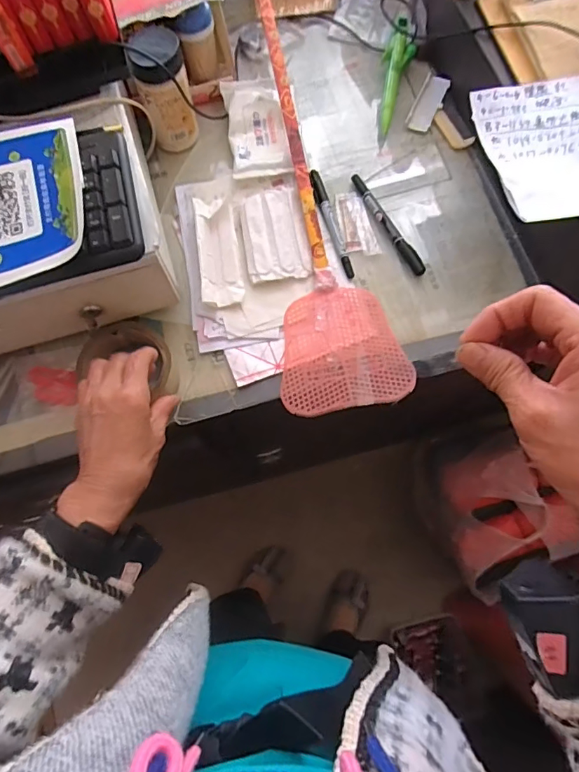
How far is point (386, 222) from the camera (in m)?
0.512
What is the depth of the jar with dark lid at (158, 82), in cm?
51.5
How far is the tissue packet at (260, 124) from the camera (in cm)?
55.3
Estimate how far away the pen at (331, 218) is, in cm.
52.1
